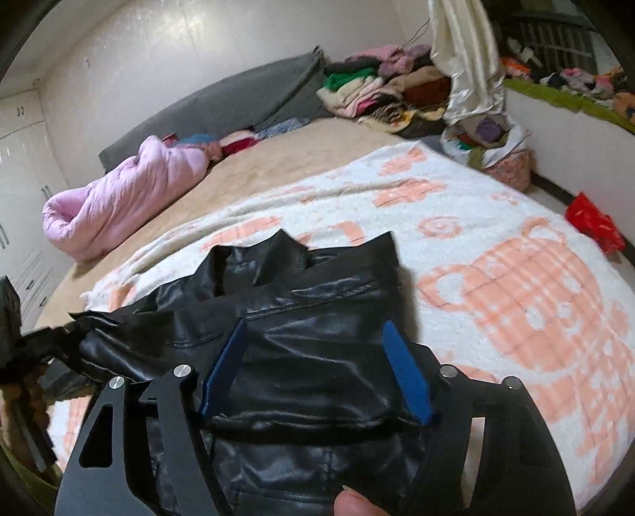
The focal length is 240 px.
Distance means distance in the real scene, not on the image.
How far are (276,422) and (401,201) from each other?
0.370m

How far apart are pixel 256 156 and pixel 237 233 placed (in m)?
0.761

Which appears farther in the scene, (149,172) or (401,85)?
(401,85)

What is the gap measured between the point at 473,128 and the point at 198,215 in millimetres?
1407

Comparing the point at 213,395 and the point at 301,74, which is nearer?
the point at 213,395

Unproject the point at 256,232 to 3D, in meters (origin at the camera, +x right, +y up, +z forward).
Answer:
(-0.111, 0.052, 0.443)

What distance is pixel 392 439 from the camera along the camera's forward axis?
116mm

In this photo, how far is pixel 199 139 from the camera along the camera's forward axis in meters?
1.193

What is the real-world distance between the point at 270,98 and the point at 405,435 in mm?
1975

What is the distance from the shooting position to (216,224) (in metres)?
0.505

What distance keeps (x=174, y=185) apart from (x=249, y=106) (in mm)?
1041

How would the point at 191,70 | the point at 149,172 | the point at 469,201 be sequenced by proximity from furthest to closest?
the point at 191,70 > the point at 149,172 > the point at 469,201

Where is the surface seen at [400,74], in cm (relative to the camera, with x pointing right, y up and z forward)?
(53.3, 117.3, 113.6)

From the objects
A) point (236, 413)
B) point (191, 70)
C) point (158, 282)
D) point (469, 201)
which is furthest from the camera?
point (191, 70)

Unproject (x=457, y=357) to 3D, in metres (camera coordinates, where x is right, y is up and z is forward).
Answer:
(0.119, -0.082, 0.170)

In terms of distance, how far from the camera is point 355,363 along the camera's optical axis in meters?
0.161

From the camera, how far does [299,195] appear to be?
1.649 feet

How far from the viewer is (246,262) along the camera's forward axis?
1.166ft

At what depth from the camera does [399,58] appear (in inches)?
41.66

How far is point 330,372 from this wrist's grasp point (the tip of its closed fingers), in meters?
0.055

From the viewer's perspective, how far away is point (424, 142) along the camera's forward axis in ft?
4.141

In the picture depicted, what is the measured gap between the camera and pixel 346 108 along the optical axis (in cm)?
130.1

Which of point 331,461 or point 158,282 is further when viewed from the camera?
point 158,282

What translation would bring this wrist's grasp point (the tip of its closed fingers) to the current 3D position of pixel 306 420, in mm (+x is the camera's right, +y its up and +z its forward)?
(-8, -69, 6)

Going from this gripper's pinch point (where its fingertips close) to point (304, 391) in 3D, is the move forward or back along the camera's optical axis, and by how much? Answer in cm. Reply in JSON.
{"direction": "forward", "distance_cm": 2.5}

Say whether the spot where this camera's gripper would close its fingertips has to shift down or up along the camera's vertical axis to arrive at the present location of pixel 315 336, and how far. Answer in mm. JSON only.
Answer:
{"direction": "down", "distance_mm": 24}

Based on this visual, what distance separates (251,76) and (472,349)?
2067mm
